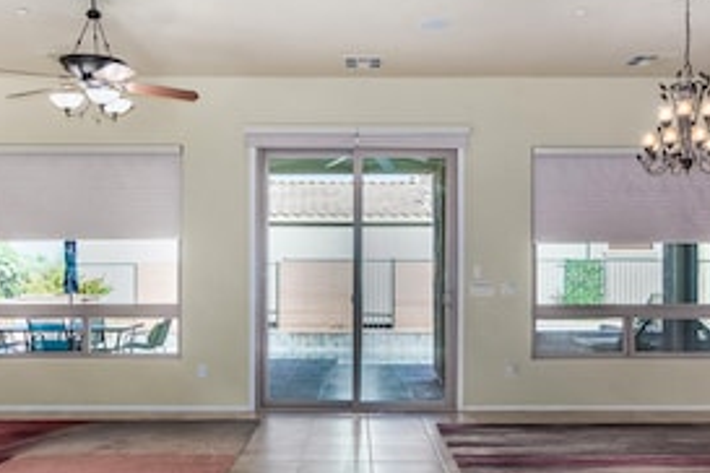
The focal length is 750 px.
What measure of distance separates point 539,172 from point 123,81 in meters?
3.97

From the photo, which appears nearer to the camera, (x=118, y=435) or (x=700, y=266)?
(x=118, y=435)

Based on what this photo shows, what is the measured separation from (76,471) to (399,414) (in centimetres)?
298

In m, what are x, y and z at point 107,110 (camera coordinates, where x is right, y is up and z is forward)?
(-1.52, 0.77, 4.67)

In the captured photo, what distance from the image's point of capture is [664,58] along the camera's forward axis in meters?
6.46

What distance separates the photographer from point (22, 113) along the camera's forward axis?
279 inches

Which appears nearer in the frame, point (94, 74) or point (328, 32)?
point (94, 74)

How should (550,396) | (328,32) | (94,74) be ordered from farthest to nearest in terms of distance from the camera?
(550,396), (328,32), (94,74)

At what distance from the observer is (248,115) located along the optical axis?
23.1 ft

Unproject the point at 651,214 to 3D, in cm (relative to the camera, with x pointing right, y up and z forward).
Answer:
(277, 20, 701)

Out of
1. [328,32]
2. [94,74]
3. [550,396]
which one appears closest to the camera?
[94,74]

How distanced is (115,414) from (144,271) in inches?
52.6

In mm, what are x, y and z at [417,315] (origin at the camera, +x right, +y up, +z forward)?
(599, -768, 7167)

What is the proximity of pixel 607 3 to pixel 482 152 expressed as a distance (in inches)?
83.0

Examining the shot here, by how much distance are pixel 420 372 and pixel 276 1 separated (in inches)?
148

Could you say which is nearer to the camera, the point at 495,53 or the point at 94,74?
the point at 94,74

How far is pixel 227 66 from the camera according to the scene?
6.75 m

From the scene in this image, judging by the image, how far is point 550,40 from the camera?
5.97m

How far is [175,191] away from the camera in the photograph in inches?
277

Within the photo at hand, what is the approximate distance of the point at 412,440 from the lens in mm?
5657

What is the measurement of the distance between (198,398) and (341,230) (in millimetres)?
2068

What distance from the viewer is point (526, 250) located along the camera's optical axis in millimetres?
6999

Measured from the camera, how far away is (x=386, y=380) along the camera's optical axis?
7209mm
